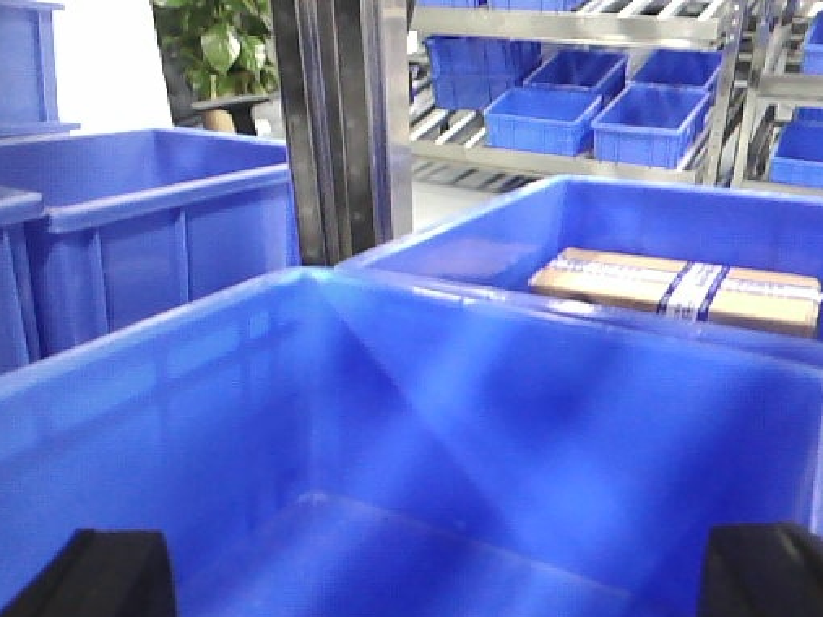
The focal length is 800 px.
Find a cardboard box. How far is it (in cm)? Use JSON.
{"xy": [771, 301], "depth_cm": 74.1}
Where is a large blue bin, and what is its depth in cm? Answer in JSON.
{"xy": [435, 518], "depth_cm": 53.2}
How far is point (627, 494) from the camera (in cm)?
45.8
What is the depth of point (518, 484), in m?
0.49
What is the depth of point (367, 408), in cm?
52.5
